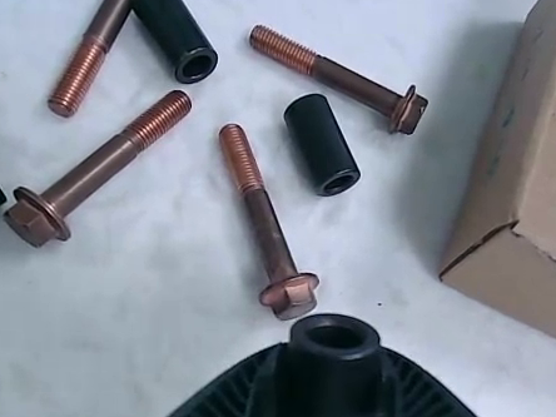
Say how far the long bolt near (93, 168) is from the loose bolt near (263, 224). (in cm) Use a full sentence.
Between the long bolt near (93, 168) and the loose bolt near (263, 224), the distance is 5.7 centimetres.
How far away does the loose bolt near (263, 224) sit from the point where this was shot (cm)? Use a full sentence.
The loose bolt near (263, 224) appears at a camera distance of 19.4 centimetres.
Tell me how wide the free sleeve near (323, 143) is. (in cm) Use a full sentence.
The width of the free sleeve near (323, 143) is 1.7 centimetres.
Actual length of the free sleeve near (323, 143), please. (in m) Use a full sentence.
Physically, the free sleeve near (323, 143) is about 0.037 metres in length.
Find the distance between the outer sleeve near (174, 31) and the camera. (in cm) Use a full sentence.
From the lens, the outer sleeve near (174, 31) is about 20.2 centimetres away.
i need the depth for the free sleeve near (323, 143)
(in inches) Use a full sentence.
From where the picture was taken, the free sleeve near (323, 143) is about 8.0 inches away.
